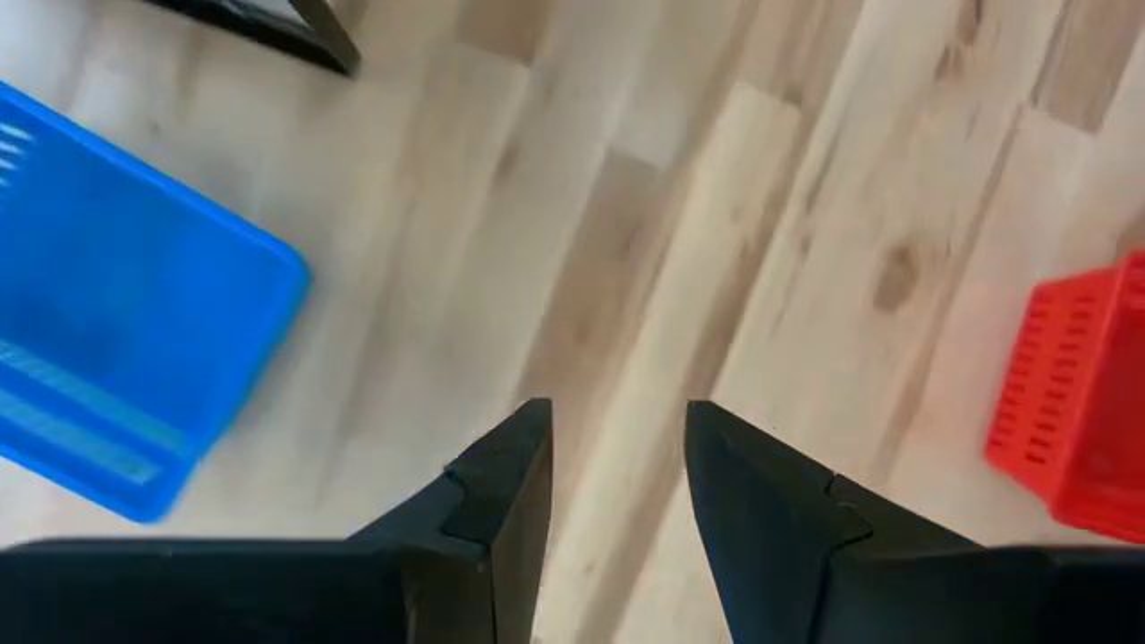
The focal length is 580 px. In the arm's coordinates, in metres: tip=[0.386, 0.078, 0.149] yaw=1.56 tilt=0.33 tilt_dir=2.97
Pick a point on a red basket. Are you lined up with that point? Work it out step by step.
Red basket: pixel (1067, 430)
Going straight down, the gripper lands at: (581, 358)
Offset right in the image ≈ 0.196 m
Offset up in the image ≈ -0.027 m
Image right, in the arm's axes = (cos(yaw), sin(yaw)) = (cos(1.56), sin(1.56)) = (0.011, 1.000)
Image up, in the arm's axes = (-sin(yaw), cos(yaw)) = (-1.000, 0.011)
Move = offset right × image right + offset up × image up = 0.196 × (0.011, 1.000) + (-0.027) × (-1.000, 0.011) = (0.029, 0.196) m
Target = tip + move = (0.386, 0.078) + (0.029, 0.196) = (0.415, 0.274) m
Distance to move = √(0.029² + 0.196²) = 0.198 m
Lined up (within 0.02 m)? 0.198 ≥ 0.02, so no
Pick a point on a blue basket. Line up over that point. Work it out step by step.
Blue basket: pixel (152, 292)
Going straight down, the gripper lands at: (581, 358)
Offset right in the image ≈ -0.191 m
Offset up in the image ≈ 0.032 m
Image right, in the arm's axes = (cos(yaw), sin(yaw)) = (cos(1.56), sin(1.56)) = (0.011, 1.000)
Image up, in the arm's axes = (-sin(yaw), cos(yaw)) = (-1.000, 0.011)
Move = offset right × image right + offset up × image up = -0.191 × (0.011, 1.000) + 0.032 × (-1.000, 0.011) = (-0.034, -0.191) m
Target = tip + move = (0.386, 0.078) + (-0.034, -0.191) = (0.352, -0.113) m
Distance to move = √((-0.034)² + (-0.191)²) = 0.194 m
Lined up before the move (within 0.02 m)? 0.194 ≥ 0.02, so no
